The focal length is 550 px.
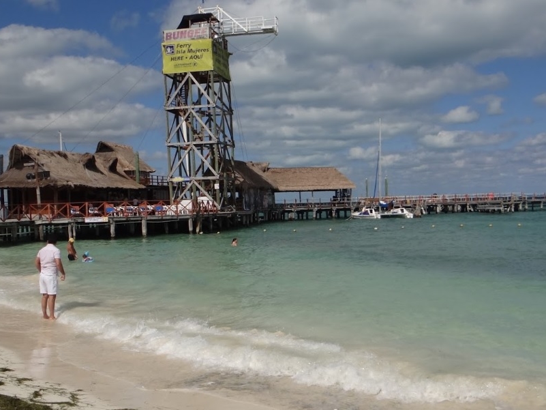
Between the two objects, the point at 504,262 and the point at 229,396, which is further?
the point at 504,262

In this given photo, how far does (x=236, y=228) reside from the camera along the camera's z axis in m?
41.9

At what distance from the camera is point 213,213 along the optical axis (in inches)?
1446

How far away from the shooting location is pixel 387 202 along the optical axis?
202ft

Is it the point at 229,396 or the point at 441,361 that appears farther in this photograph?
the point at 441,361

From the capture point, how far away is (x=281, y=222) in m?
54.1

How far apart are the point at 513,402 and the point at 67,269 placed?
1642 centimetres

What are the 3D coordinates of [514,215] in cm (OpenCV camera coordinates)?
(2633, 111, 5883)

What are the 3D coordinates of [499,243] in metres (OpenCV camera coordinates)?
(11.46, 1.93, 27.41)

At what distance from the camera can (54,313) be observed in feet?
35.0

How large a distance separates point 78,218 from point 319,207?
33.2 m

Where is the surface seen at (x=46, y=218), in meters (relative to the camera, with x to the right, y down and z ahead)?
(-12.48, 0.75, 30.64)

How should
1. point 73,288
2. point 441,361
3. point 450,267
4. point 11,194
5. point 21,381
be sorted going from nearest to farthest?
1. point 21,381
2. point 441,361
3. point 73,288
4. point 450,267
5. point 11,194

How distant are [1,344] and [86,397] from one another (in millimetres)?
3323

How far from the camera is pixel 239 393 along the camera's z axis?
6313mm

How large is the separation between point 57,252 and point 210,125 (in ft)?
96.4

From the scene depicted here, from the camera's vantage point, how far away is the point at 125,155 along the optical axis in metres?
44.3

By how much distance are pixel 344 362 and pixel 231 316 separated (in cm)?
388

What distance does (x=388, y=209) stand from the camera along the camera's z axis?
57.8 m

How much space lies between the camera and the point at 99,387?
6.36 meters

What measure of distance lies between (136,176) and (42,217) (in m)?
9.94

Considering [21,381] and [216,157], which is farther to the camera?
[216,157]

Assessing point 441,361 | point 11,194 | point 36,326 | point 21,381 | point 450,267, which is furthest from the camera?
point 11,194
